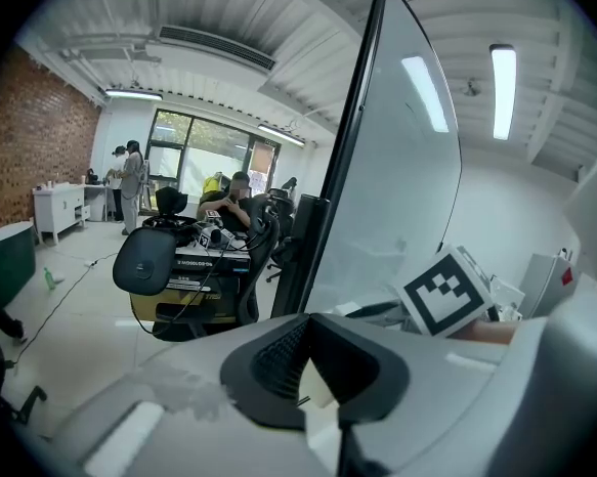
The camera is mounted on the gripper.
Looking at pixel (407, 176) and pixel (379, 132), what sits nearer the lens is pixel (379, 132).
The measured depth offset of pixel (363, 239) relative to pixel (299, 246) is 65 mm.
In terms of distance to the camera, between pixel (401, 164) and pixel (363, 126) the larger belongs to pixel (401, 164).
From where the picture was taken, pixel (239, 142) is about 3092 mm away.
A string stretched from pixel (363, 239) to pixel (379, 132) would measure 149 mm.
